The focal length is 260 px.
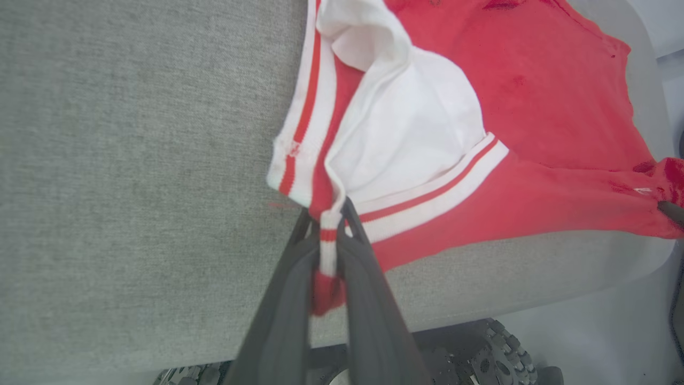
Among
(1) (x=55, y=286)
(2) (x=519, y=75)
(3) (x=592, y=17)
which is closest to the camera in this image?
(1) (x=55, y=286)

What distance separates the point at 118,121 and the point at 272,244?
9.5 cm

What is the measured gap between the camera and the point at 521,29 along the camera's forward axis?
0.22 meters

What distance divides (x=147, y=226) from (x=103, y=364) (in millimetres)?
69

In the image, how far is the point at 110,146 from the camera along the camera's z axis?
0.386 ft

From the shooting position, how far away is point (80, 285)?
11.2 centimetres

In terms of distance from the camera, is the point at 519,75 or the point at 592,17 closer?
the point at 519,75

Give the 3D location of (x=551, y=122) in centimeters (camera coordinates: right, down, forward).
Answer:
(18.2, -5.1, 22.0)

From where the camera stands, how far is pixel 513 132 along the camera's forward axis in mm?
202

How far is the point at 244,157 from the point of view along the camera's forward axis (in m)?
0.14

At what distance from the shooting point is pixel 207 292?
13.3 cm

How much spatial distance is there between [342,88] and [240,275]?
11.1 cm

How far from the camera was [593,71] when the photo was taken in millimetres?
258

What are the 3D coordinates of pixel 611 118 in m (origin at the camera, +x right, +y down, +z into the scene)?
(0.278, -0.064, 0.255)

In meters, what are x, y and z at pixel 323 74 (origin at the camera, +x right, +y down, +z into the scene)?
(-0.008, -0.052, 0.127)

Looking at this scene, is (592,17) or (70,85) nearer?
(70,85)

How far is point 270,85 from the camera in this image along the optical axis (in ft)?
0.48

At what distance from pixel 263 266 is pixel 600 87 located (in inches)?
14.13

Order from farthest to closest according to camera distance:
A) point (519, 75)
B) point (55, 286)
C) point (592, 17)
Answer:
1. point (592, 17)
2. point (519, 75)
3. point (55, 286)

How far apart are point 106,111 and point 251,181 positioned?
73 mm

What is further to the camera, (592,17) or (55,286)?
(592,17)

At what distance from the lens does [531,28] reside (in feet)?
0.76

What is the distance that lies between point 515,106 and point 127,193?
0.866ft
